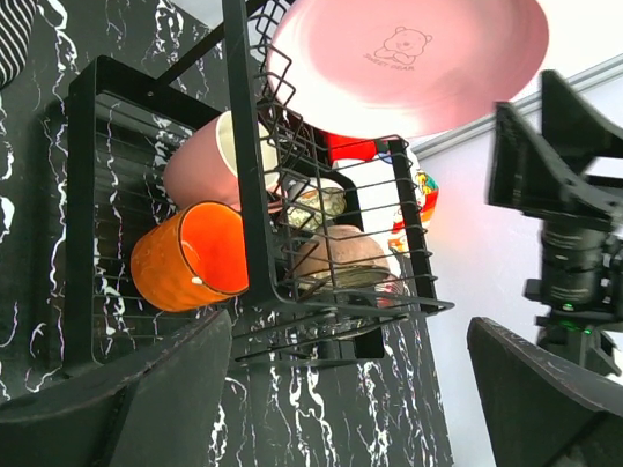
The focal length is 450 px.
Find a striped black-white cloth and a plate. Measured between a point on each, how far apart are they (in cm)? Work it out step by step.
Striped black-white cloth: pixel (10, 23), depth: about 39.1 cm
Plate: pixel (410, 60), depth: about 35.0 cm
Difference in the image plane: about 34.8 cm
Depth difference = 39.1 - 35.0 = 4.1 cm
Straight-line distance = sqrt(difference in the image plane^2 + depth difference^2) = sqrt(34.8^2 + 4.1^2) = 35.0 cm
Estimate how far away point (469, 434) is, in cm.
92.9
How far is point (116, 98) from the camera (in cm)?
47.6
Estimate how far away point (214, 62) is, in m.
0.63
